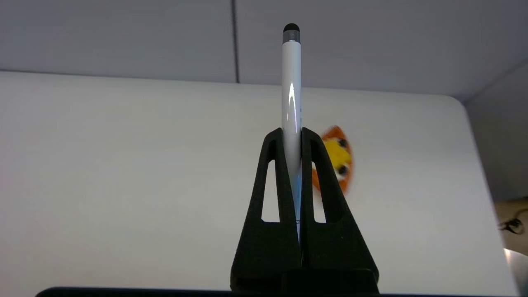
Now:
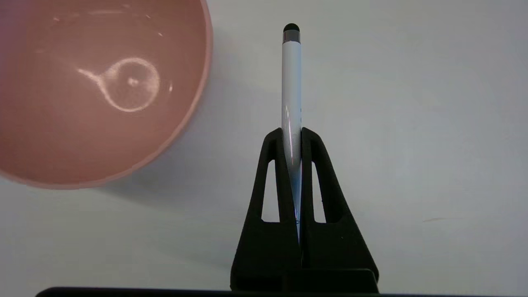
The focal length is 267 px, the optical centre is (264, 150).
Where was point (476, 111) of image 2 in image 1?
out of view
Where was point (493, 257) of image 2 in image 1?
out of view
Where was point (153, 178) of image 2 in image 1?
out of view
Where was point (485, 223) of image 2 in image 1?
out of view
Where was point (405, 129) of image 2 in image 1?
out of view
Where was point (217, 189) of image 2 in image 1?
out of view
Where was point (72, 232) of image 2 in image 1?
out of view
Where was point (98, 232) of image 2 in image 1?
out of view
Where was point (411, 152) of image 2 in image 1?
out of view
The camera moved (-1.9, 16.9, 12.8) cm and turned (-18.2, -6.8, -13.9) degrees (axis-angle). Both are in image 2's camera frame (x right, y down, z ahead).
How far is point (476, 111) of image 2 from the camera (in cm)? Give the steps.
In image 1: out of view, so can't triangulate
Estimated depth ≈ 23.5 cm
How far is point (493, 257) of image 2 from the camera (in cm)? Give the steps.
In image 1: out of view, so can't triangulate
Estimated depth ≈ 22.3 cm
